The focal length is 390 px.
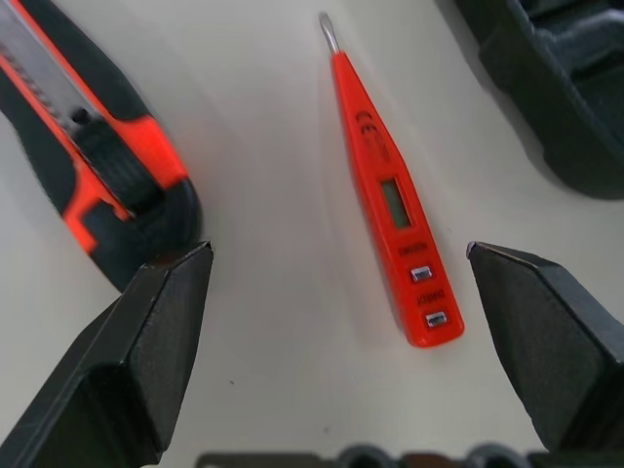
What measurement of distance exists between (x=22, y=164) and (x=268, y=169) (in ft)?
0.26

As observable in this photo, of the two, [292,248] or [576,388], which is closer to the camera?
[576,388]

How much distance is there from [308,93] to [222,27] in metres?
0.04

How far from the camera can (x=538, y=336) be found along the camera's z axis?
0.239 ft

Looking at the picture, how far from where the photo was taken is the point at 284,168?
0.433 feet

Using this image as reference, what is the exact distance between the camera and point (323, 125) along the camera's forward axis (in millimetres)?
136

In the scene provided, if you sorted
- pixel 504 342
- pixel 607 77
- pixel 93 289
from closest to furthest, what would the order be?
pixel 504 342 → pixel 93 289 → pixel 607 77

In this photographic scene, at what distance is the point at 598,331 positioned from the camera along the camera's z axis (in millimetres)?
61

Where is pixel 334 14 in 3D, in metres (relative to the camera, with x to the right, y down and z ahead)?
(0.009, -0.083, 0.143)

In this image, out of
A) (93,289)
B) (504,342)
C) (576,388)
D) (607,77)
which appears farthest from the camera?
(607,77)

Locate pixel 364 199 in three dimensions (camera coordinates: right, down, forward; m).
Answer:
(0.018, -0.013, 0.130)

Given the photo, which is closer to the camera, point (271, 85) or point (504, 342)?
point (504, 342)

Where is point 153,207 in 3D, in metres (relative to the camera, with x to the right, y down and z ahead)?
(-0.046, -0.009, 0.112)

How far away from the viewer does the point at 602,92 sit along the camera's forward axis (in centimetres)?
14.1

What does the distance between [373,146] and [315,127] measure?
0.02m

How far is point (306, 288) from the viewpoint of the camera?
126mm

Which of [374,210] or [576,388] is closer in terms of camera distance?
[576,388]

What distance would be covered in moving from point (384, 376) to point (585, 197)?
0.10 m

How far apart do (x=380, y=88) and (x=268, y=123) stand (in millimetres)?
43

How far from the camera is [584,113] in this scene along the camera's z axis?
118 mm

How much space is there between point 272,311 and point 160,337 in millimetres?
57

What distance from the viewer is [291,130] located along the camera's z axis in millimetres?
134

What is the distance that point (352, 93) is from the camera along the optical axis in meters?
0.13
